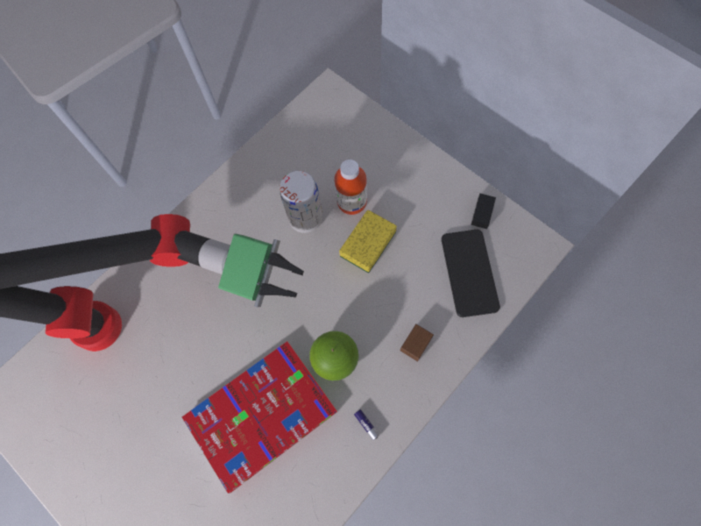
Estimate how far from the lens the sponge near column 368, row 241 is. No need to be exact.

0.98 m

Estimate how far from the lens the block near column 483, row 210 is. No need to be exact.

1.00 m

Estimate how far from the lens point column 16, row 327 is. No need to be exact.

1.65 m

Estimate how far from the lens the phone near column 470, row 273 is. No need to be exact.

0.97 m

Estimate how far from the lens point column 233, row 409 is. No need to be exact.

0.89 m

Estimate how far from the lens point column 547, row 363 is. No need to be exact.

1.56 m

